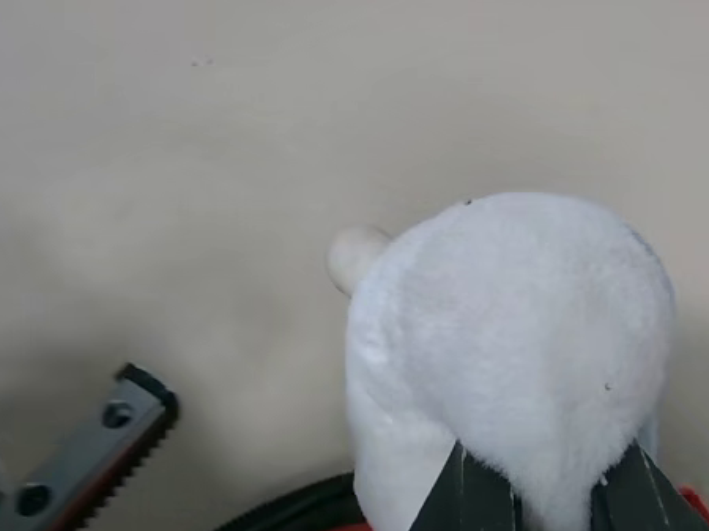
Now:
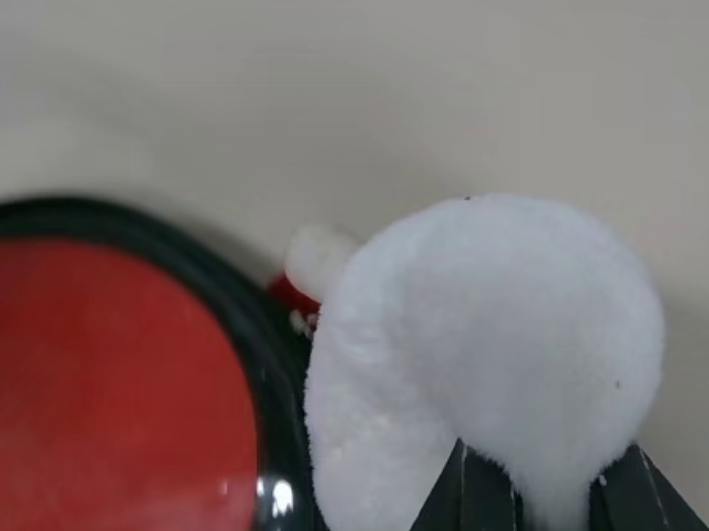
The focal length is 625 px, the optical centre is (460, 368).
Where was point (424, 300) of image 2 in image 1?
moved
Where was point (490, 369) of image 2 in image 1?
moved
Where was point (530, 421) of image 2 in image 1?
moved
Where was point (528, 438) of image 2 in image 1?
moved
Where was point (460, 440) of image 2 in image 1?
moved
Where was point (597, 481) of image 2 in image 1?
on the gripper
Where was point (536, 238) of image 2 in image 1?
moved
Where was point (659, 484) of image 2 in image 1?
on the gripper
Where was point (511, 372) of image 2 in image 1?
moved
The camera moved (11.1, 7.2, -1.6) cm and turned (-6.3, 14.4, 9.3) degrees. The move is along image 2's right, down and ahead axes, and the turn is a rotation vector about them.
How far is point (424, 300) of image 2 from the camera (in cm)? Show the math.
In image 1: it moved, so can't triangulate
Depth ≈ 8.2 cm
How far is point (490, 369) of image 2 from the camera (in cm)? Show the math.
In image 1: it moved, so can't triangulate
Depth ≈ 7.5 cm
